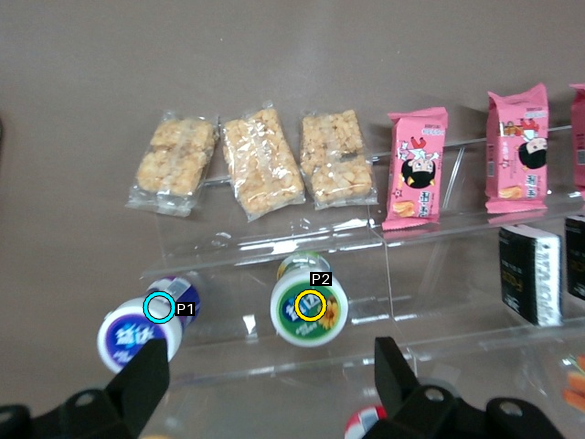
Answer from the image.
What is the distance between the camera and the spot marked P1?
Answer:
0.26 m
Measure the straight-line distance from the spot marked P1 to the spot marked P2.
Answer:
0.11 m
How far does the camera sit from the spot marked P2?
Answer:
0.25 m
